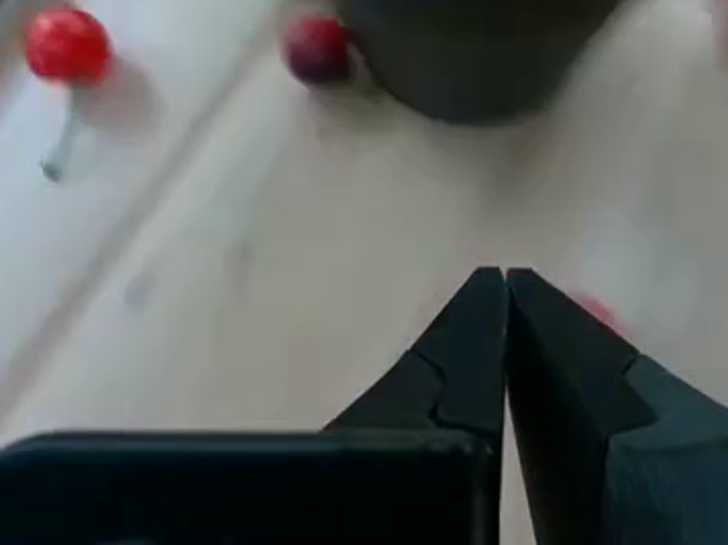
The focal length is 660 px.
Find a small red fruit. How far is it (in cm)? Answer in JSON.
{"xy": [317, 39], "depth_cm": 21.2}
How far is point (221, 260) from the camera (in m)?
0.195
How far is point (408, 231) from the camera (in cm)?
20.0
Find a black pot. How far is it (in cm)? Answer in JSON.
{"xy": [476, 27], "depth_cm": 14.3}
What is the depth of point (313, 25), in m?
0.214
